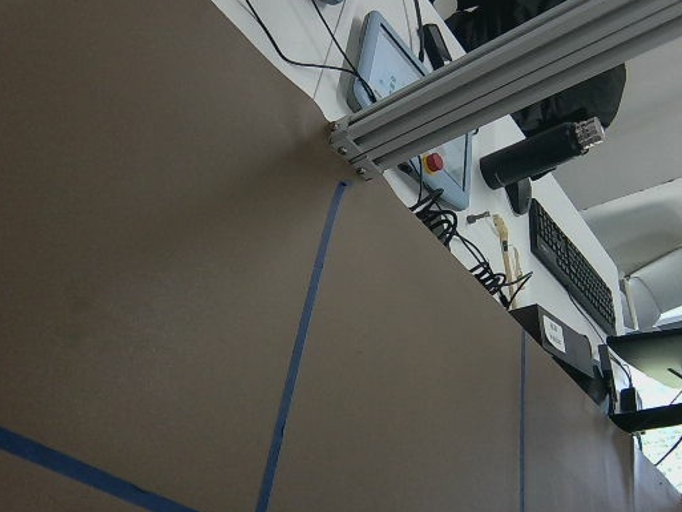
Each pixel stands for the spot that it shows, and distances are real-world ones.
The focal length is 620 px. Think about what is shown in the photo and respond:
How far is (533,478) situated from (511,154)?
0.620 metres

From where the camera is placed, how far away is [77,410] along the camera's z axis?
1.181 ft

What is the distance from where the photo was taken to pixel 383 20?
3.220 feet

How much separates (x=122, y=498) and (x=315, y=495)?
16.3 cm

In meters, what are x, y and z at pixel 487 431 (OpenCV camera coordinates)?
(0.170, 0.204, 0.712)

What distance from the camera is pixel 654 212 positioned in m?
2.343

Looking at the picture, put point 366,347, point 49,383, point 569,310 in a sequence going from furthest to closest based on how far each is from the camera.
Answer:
point 569,310 > point 366,347 > point 49,383

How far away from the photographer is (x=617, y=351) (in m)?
1.077

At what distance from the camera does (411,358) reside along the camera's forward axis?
635 millimetres

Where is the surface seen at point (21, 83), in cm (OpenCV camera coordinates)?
(-19.8, -10.8, 39.2)

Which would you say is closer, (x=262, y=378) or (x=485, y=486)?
(x=262, y=378)

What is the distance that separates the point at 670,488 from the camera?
121.3 cm

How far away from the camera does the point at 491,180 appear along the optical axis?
119.3cm

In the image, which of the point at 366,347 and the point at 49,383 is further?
the point at 366,347

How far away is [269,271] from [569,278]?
1027mm

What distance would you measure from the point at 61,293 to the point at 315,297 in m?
0.225

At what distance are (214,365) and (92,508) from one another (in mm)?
122

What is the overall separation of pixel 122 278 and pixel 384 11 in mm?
822

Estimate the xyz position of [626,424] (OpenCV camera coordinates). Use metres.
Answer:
(0.574, 0.339, 1.220)

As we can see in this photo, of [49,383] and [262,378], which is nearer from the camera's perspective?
[49,383]

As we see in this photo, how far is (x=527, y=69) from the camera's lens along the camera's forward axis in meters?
0.517

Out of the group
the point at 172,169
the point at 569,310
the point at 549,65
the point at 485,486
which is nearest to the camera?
the point at 172,169

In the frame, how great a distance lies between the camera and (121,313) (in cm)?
39.9
